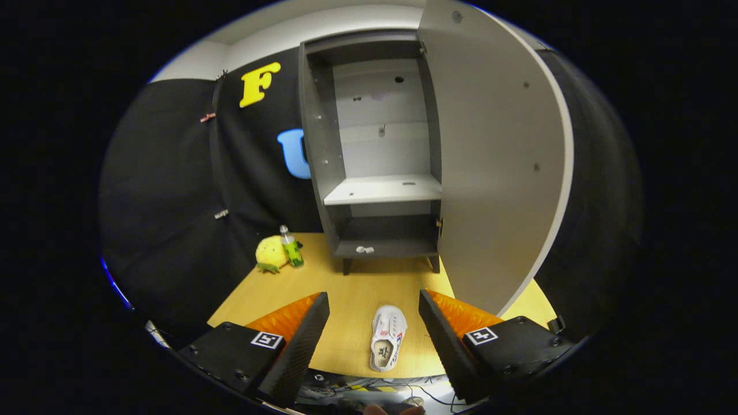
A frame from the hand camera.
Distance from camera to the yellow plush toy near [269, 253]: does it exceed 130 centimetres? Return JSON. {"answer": false}
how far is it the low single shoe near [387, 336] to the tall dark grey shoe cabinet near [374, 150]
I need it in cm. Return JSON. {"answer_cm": 71.0}
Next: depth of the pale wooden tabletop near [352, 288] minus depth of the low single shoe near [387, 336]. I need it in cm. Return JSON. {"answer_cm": 24.0}
